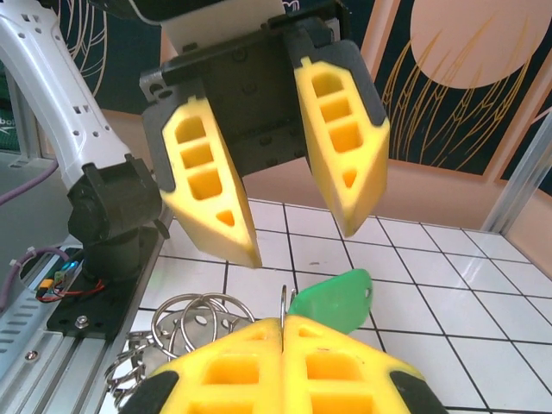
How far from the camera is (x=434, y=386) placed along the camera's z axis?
15.04 inches

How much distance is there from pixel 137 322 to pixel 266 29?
346mm

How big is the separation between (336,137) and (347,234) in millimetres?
34

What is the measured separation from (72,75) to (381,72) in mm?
511

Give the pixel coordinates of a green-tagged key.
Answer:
(332, 303)

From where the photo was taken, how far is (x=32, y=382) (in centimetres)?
30.4

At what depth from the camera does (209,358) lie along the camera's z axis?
0.069 meters

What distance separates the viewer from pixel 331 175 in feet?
0.368

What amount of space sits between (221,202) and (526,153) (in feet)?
2.751

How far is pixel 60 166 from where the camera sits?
355 mm

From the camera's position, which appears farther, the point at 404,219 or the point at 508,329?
the point at 404,219

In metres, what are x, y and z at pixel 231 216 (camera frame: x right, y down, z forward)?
(-0.015, 0.002, 0.115)

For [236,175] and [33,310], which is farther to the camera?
[33,310]

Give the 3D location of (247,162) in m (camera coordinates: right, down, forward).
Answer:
(-0.015, -0.025, 0.179)

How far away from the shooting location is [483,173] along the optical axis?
0.751m

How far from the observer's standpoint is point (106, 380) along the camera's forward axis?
12.43 inches

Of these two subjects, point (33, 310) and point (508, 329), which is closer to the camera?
point (33, 310)

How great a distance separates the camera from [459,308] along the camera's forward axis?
0.510 meters
